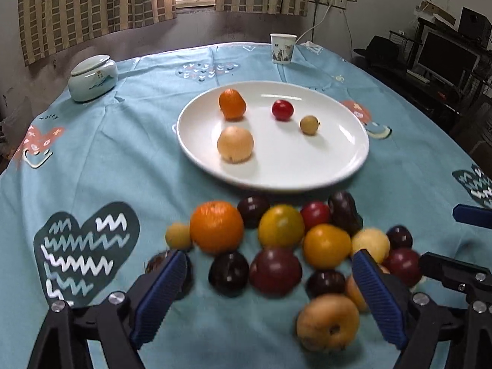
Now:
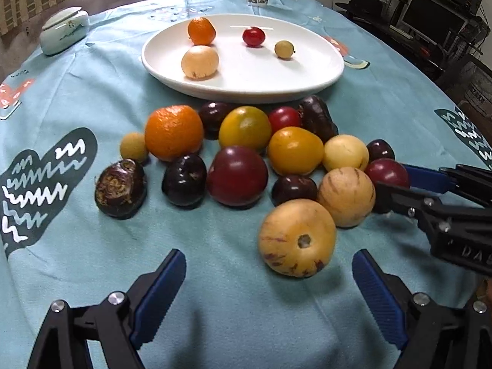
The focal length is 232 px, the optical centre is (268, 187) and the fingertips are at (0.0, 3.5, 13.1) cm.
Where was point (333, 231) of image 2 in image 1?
[357, 320]
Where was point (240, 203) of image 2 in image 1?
[279, 294]
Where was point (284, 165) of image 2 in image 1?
[317, 262]
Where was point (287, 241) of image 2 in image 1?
[321, 329]
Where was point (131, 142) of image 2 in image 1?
[176, 233]
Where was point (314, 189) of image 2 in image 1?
[343, 282]
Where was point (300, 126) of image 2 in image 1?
[330, 222]
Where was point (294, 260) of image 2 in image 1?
[325, 343]
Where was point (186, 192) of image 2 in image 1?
[232, 286]
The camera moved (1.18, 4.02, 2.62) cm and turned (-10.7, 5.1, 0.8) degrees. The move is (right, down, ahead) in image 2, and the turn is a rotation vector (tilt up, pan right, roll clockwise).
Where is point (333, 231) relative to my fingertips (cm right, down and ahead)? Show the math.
Same point in image 1: (357, 320)
Lens distortion: too large to triangulate
Depth ≈ 12.9 cm
Right of the camera ≈ 3.8 cm
Down from the camera ≈ 2.6 cm
Offset = (right, down, depth) - fingertips = (3.8, 2.6, 12.9) - (0.0, 3.5, 13.1) = (3.8, -0.9, -0.2) cm
Between the fingers? maybe
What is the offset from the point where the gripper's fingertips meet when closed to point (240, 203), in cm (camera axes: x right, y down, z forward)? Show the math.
Same point in image 1: (279, 294)
Lens distortion: too large to triangulate
Depth ≈ 14.8 cm
Right of the camera = (x - centre x) × depth / focal length = (240 - 268) × 14.8 / 232 = -1.8 cm
Down from the camera = (y - centre y) × depth / focal length = (203 - 187) × 14.8 / 232 = 1.0 cm
Offset = (right, down, depth) - fingertips = (-1.8, 1.0, 14.8) - (0.0, 3.5, 13.1) = (-1.8, -2.5, 1.7) cm
Between the fingers? no
